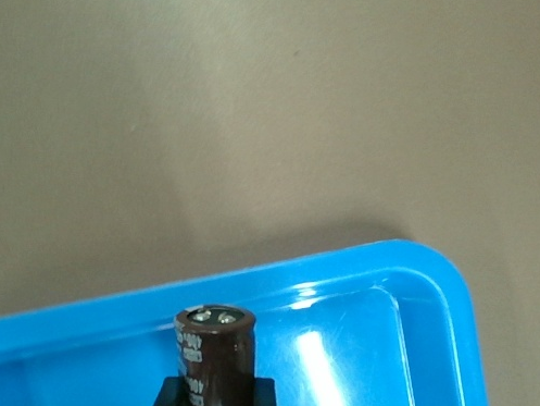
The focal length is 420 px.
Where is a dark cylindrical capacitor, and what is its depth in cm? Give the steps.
Position in the image: (215, 340)
Opposite edges: (188, 395), (252, 395)
Size in pixels = 252 - 188 = 64 px
True size ≈ 2.3 cm
Distance = focal length · true size / size in pixels = 420 · 2.3 / 64 = 15.1 cm
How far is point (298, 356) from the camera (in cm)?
21.6
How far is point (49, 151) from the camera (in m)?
0.207
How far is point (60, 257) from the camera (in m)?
0.211
